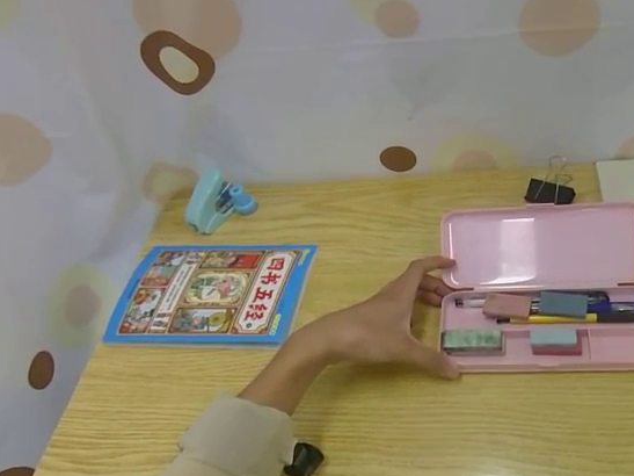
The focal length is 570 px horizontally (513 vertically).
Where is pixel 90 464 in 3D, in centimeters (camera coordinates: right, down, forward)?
(-20.3, 23.2, 57.5)

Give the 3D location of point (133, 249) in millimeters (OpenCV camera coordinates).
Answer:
(-215, 18, 766)

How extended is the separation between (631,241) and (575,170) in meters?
0.155

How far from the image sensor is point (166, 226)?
2.538 ft

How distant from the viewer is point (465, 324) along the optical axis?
527 mm

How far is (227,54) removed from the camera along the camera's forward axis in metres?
0.617

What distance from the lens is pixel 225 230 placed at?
0.732 metres

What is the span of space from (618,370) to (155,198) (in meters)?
0.594

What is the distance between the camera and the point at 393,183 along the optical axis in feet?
2.309

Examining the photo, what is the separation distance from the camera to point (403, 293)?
0.510 metres

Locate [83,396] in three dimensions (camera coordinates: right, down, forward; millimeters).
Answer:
(-228, 178, 634)

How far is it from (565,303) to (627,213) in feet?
0.380

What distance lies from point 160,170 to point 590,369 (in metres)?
0.562

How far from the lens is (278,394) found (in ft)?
1.466

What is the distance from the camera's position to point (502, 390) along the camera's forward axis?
1.576 ft

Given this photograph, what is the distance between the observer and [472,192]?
661mm
